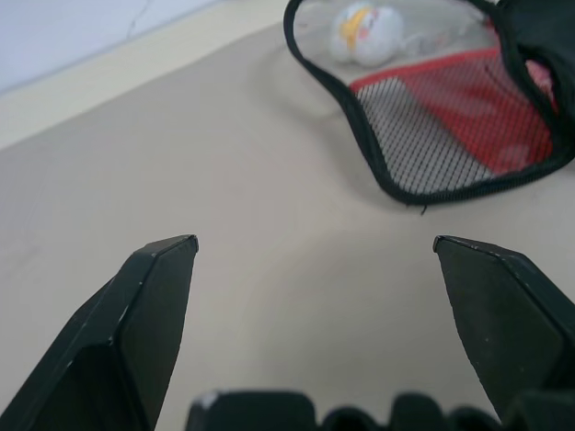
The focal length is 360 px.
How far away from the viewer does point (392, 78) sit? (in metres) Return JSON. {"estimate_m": 0.236}
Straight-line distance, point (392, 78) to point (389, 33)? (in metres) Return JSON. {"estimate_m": 0.060}
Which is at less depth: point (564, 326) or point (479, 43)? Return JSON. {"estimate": "point (564, 326)"}
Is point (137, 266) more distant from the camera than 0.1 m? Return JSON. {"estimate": false}
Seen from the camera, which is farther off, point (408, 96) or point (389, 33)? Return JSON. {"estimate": "point (389, 33)"}
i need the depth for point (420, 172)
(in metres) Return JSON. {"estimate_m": 0.198}
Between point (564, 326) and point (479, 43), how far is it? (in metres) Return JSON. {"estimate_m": 0.270}
